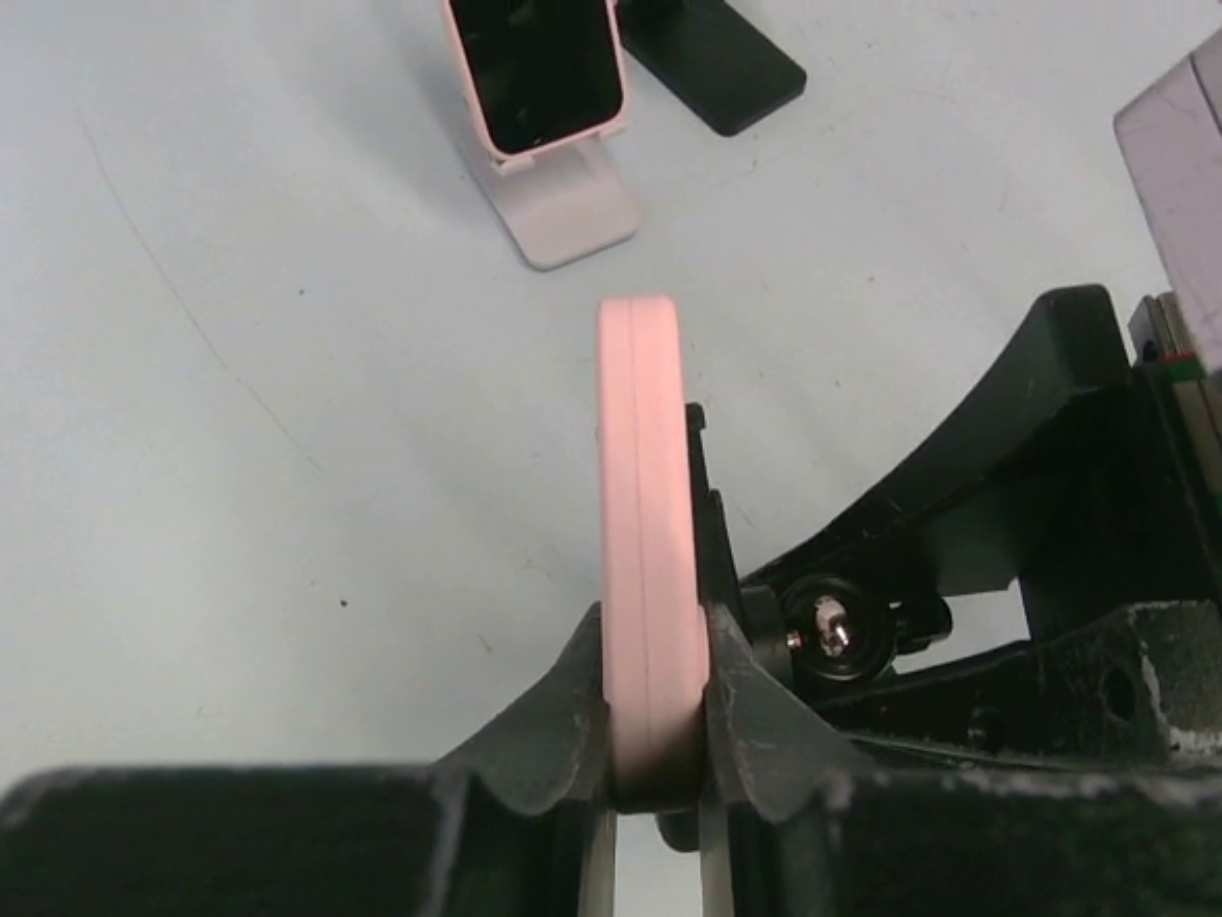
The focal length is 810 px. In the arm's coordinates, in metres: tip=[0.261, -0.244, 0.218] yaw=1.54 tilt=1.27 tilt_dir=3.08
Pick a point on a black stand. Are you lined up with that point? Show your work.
Black stand: at (718, 63)
Where the gripper would land if lowered vertically: (662, 602)
Error right in the picture ≈ 0.047 m
Error up in the picture ≈ 0.383 m
Picture right, in the arm's axes = (cos(yaw), sin(yaw)) = (cos(1.54), sin(1.54)) = (0.031, 1.000)
Picture up, in the arm's axes = (-sin(yaw), cos(yaw)) = (-1.000, 0.031)
Move = error right × picture right + error up × picture up = 0.047 × (0.031, 1.000) + 0.383 × (-1.000, 0.031) = (-0.382, 0.059) m
Target = tip + move = (0.261, -0.244) + (-0.382, 0.059) = (-0.121, -0.185) m
Length of the move = √((-0.382)² + 0.059²) = 0.387 m
Lined up (within 0.02 m)? 0.387 ≥ 0.02, so no
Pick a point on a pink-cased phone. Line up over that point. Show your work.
Pink-cased phone: at (653, 622)
Where the gripper would land if lowered vertically: (662, 602)
Error right in the picture ≈ -0.005 m
Error up in the picture ≈ -0.014 m
Picture right, in the arm's axes = (cos(yaw), sin(yaw)) = (cos(1.54), sin(1.54)) = (0.031, 1.000)
Picture up, in the arm's axes = (-sin(yaw), cos(yaw)) = (-1.000, 0.031)
Move = error right × picture right + error up × picture up = -0.005 × (0.031, 1.000) + (-0.014) × (-1.000, 0.031) = (0.014, -0.005) m
Target = tip + move = (0.261, -0.244) + (0.014, -0.005) = (0.275, -0.249) m
Length of the move = √(0.014² + (-0.005)²) = 0.015 m
Already lined up (within 0.02 m)? 0.015 < 0.02, so yes
